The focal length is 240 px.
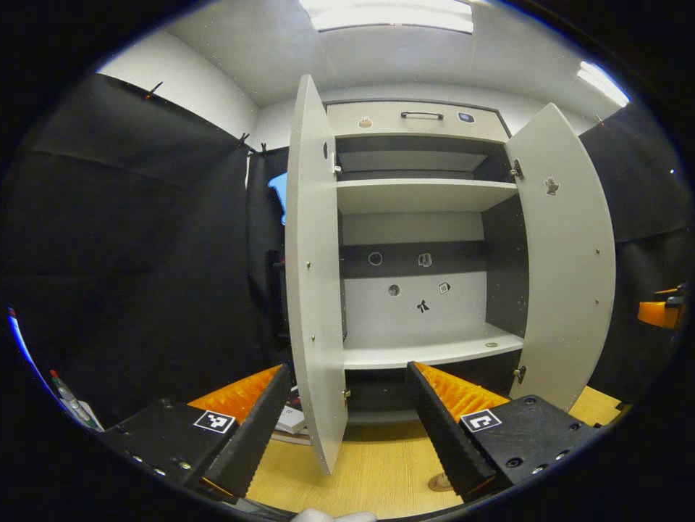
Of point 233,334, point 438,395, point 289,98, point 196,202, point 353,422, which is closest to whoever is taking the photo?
point 438,395

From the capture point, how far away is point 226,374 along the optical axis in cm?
83.7

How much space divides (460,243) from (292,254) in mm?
644

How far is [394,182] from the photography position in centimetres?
48.0

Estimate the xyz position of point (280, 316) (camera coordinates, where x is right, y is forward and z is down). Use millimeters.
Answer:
(-343, 1133, 318)

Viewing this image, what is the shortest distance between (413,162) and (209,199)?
2.661ft

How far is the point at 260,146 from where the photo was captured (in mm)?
1130

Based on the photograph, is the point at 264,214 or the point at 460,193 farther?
the point at 264,214

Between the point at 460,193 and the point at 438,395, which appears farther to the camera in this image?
the point at 460,193

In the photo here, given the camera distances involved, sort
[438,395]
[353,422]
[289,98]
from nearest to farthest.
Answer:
1. [438,395]
2. [353,422]
3. [289,98]

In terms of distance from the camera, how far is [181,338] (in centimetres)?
66.3

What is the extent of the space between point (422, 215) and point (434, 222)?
0.049m

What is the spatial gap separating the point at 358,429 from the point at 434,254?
0.690 meters

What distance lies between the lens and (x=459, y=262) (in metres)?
0.710

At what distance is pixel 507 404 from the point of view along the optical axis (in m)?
0.063

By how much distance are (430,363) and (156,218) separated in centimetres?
95.5

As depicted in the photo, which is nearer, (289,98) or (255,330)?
(255,330)

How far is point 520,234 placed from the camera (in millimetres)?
474

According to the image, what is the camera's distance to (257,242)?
111.9cm

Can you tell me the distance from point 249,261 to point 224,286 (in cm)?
23.8

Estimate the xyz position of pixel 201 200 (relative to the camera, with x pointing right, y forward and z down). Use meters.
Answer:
(-0.597, 0.795, -0.282)

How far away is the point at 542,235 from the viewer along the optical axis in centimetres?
37.6

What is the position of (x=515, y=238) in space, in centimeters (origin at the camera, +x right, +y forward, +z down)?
(44.5, 50.2, -7.2)
